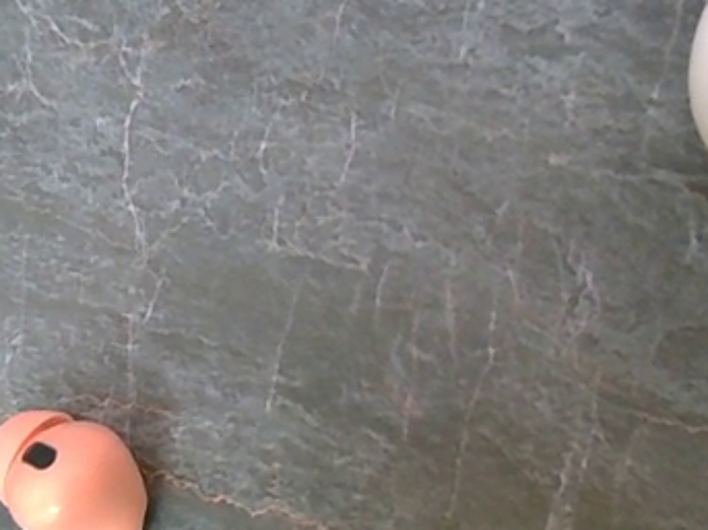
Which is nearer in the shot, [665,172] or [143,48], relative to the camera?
[665,172]

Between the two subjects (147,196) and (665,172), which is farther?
(147,196)

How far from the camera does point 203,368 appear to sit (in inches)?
4.08

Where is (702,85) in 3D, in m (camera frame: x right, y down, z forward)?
(0.031, -0.016, 0.070)

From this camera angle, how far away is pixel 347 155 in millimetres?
96

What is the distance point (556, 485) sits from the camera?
0.288ft

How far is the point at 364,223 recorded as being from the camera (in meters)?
0.10

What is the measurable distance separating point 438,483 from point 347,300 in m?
0.02

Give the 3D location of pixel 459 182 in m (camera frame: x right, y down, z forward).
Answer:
(0.012, -0.009, 0.091)

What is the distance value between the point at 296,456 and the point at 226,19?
55mm

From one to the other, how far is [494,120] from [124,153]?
48 mm

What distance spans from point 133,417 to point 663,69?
7.8 cm

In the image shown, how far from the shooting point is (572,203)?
0.09m

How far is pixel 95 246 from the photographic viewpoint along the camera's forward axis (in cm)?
10.9

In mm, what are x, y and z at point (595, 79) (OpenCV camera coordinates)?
(26, -20, 86)

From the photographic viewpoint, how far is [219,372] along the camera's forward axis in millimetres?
103

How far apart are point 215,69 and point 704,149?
58 mm

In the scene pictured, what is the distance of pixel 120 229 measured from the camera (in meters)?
0.11

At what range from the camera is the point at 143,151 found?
10.6cm

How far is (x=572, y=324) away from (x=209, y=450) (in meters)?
0.05
